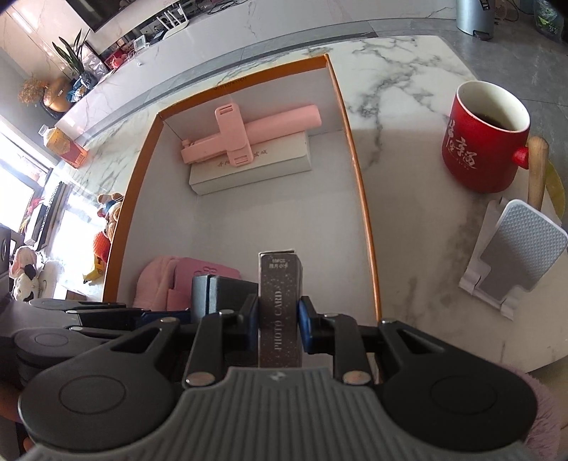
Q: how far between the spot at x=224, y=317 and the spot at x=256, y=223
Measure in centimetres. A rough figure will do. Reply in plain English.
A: My estimate is 22 cm.
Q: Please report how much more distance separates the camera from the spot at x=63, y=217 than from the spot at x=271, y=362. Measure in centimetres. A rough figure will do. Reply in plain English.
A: 41 cm more distance.
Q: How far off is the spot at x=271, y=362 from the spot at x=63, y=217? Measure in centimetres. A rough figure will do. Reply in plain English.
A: I'd say 71 cm.
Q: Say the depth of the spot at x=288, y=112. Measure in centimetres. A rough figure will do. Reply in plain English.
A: Roughly 28 cm from the viewpoint.
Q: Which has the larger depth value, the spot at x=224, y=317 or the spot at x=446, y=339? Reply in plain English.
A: Probably the spot at x=446, y=339.
